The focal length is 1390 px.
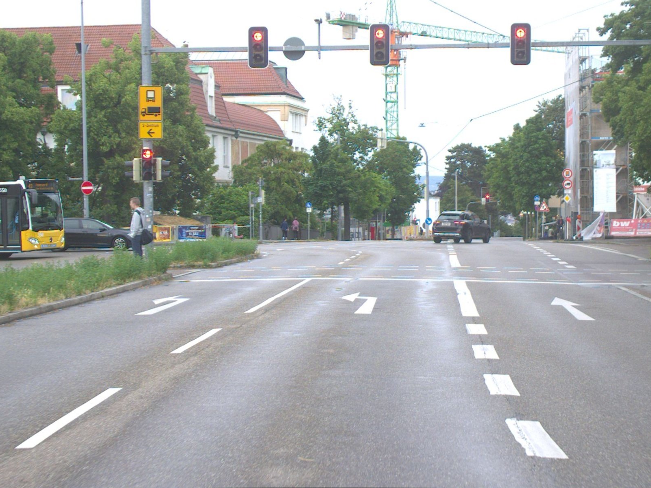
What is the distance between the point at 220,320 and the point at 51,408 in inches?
327

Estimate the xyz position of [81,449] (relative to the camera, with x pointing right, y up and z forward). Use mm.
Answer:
(-1533, -1283, 8756)

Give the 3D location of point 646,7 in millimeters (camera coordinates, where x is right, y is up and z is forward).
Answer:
(16429, 12003, 71406)

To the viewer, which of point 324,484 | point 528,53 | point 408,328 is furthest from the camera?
point 528,53

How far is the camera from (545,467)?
330 inches

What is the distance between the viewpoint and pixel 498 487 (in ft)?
25.9

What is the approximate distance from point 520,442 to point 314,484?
6.72ft

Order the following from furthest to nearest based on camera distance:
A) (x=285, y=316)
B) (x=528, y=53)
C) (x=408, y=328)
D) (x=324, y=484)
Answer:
(x=528, y=53) > (x=285, y=316) > (x=408, y=328) > (x=324, y=484)

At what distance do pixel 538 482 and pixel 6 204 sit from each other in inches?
1824

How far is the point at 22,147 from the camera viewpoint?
79680 mm

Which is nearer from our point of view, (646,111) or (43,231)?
(43,231)

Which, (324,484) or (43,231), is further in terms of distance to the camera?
(43,231)

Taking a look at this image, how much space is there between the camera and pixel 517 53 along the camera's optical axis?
34600mm

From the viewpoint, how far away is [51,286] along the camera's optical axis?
2343 cm

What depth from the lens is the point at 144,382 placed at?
40.2 ft

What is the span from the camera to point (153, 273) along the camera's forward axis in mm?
29598

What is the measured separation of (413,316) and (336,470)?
12.0 metres

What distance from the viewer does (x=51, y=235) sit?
2033 inches

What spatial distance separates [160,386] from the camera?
1174 cm

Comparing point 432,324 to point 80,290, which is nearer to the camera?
point 432,324

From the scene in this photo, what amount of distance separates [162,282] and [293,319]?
10782 millimetres

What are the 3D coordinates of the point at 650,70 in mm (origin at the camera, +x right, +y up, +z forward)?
(17055, 9017, 73261)

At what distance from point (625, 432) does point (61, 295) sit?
48.5ft
